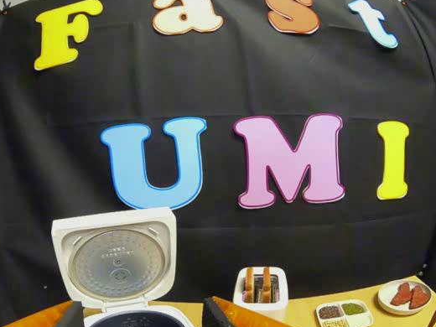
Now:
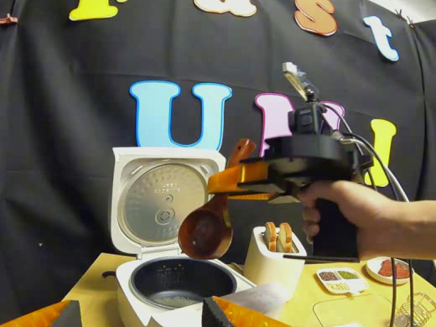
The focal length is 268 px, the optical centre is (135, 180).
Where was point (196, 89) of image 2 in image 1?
[167, 126]
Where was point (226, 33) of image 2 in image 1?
[193, 56]
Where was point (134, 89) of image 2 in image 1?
[105, 136]
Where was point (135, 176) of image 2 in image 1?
[77, 246]
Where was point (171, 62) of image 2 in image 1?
[138, 100]
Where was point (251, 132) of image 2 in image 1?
[235, 165]
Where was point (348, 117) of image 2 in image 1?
[348, 127]
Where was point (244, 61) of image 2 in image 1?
[216, 84]
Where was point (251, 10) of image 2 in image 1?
[217, 22]
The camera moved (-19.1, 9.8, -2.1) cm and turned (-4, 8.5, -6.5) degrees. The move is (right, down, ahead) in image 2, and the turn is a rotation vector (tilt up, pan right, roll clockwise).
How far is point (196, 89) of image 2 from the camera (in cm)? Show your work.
Same point in image 1: (167, 126)
Lens distortion: too large to triangulate
Depth ~ 80.0 cm
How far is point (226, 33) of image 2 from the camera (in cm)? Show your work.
Same point in image 1: (193, 56)
Lens distortion: too large to triangulate
Depth ~ 75.6 cm
